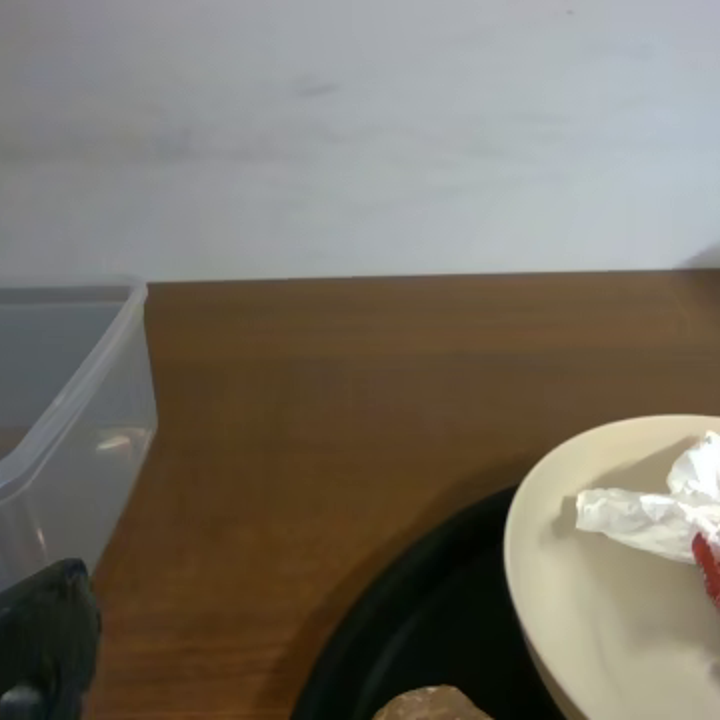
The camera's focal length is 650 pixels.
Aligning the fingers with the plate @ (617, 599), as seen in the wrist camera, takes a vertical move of 15.2 cm down.
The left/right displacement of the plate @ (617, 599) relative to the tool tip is 9.0 cm right.
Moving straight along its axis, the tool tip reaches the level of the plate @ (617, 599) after 14.5 cm.
